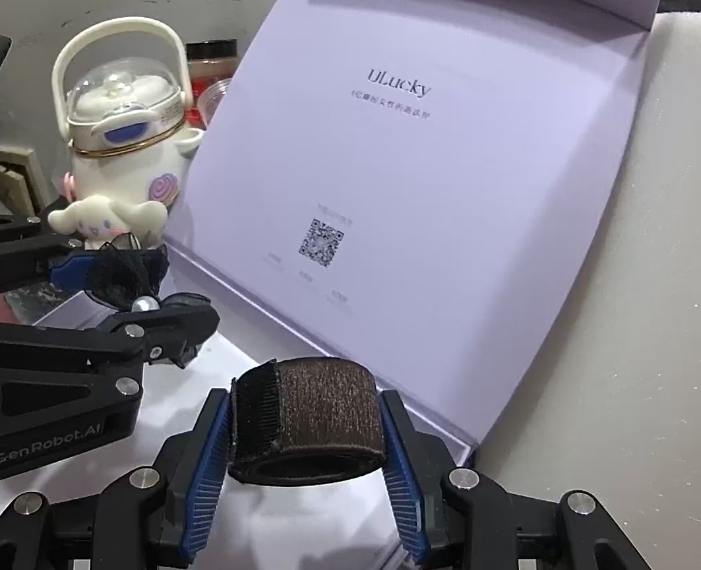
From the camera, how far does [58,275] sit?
0.133m

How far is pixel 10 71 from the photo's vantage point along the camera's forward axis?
0.528 meters

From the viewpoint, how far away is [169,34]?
0.214 metres

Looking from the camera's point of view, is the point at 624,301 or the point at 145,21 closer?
the point at 624,301

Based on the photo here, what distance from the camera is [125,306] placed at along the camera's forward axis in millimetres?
150

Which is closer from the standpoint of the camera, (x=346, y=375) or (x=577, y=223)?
(x=346, y=375)

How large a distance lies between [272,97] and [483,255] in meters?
0.146

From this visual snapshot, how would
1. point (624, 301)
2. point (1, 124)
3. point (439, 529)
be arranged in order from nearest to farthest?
point (439, 529) → point (624, 301) → point (1, 124)

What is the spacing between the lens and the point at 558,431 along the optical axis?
5.71 inches

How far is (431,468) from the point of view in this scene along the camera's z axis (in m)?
0.080

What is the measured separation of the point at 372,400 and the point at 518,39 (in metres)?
0.179

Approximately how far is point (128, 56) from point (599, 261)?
599mm

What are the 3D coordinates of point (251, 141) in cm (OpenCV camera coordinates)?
(-5.5, -8.2, 21.7)

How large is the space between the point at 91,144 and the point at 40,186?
762 millimetres

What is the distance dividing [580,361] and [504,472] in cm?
6.9

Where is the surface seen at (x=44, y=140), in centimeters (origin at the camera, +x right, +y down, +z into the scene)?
(-62.1, -30.8, 62.4)

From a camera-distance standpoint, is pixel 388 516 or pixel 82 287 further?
pixel 388 516

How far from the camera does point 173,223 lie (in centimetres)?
24.0

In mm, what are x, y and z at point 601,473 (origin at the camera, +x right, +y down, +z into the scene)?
(94, 67, 116)

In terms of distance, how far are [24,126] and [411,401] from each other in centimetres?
93.6

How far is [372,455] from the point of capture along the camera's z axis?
8.9cm

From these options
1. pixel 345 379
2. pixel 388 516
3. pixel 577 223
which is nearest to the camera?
pixel 345 379

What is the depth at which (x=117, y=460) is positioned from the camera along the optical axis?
0.187 m
